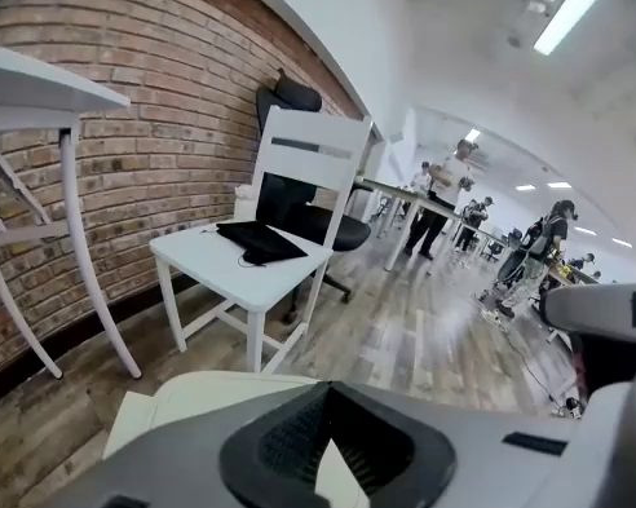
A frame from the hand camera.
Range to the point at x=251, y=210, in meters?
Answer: About 0.64 meters
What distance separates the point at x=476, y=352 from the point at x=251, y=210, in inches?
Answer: About 60 inches
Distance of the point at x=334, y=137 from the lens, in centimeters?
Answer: About 57 centimeters
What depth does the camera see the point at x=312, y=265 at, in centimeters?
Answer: About 53 centimeters
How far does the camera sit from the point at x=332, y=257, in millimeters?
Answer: About 1724 millimeters
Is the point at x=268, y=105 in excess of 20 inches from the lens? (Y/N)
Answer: Y
